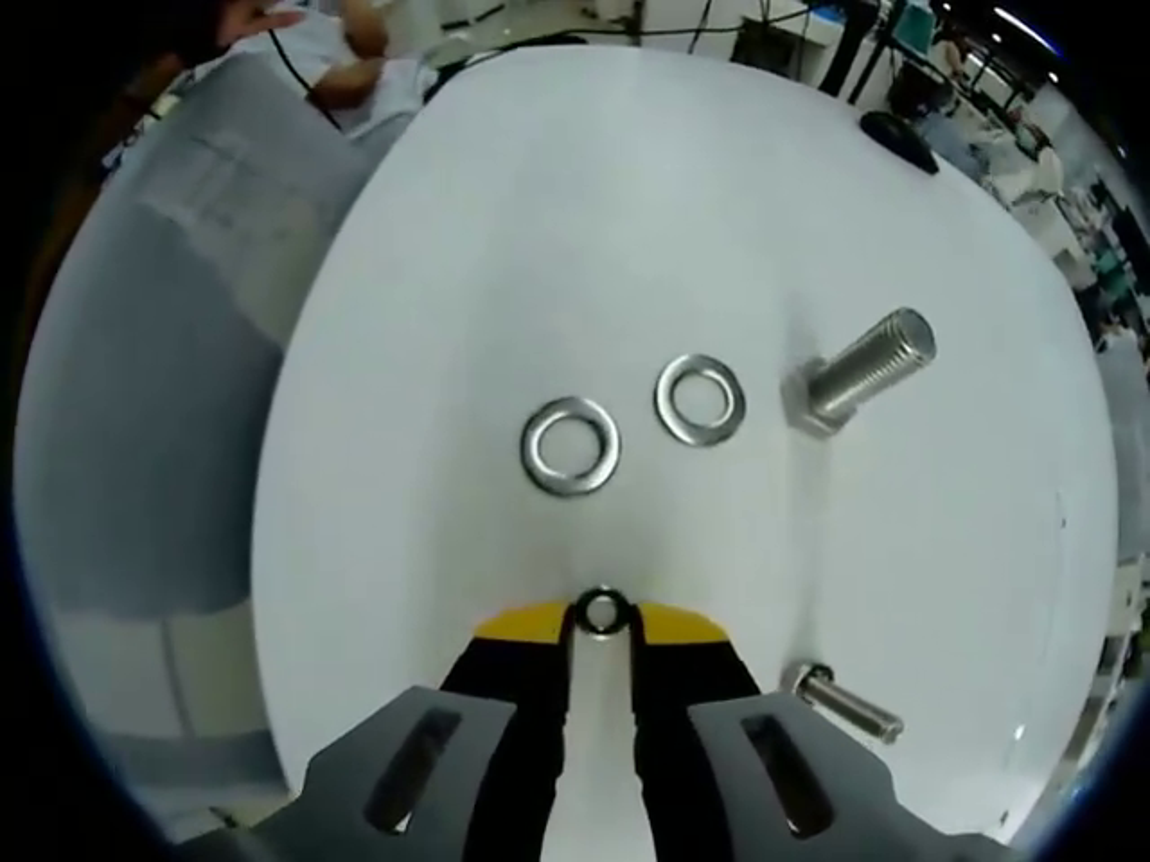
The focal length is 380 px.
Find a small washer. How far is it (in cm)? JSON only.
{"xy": [557, 483], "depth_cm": 12.8}
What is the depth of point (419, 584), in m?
0.121
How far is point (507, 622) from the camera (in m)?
0.088
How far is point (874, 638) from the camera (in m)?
0.111
